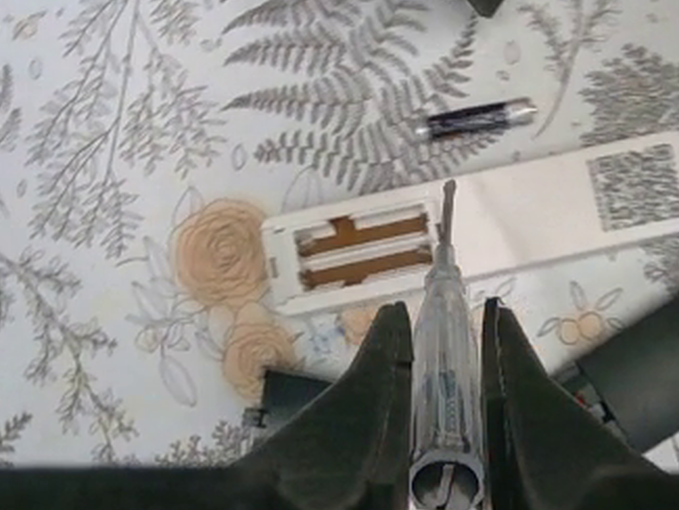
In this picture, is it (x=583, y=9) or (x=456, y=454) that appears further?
(x=583, y=9)

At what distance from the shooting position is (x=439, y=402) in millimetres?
106

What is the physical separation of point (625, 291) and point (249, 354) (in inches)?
5.36

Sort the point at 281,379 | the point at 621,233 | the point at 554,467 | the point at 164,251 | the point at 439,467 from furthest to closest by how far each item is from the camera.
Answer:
the point at 164,251
the point at 281,379
the point at 621,233
the point at 439,467
the point at 554,467

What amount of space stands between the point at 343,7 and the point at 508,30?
0.209 ft

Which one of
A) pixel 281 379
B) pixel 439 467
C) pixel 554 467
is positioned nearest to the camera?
pixel 554 467

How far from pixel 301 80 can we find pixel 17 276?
129 mm

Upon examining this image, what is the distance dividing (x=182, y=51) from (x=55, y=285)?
0.327 feet

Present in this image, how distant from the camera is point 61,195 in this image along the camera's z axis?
1.070 ft

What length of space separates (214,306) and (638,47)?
0.182 meters

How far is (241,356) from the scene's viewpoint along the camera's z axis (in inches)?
12.00

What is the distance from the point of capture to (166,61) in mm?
324

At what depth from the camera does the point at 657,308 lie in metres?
0.269

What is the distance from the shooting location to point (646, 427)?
26.1cm

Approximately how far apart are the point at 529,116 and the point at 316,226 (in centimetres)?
8.7

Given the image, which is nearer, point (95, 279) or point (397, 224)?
point (397, 224)

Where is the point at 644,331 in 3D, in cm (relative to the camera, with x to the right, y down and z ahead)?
(10.2, 2.6, 26.6)

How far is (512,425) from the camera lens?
90 mm

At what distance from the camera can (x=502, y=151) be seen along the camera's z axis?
294mm

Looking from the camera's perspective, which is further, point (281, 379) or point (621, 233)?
point (281, 379)

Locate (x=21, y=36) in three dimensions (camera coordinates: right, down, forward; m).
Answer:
(-0.123, -0.086, 0.338)

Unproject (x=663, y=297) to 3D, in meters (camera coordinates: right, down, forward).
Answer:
(0.113, 0.015, 0.277)

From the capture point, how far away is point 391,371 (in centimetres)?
10.9
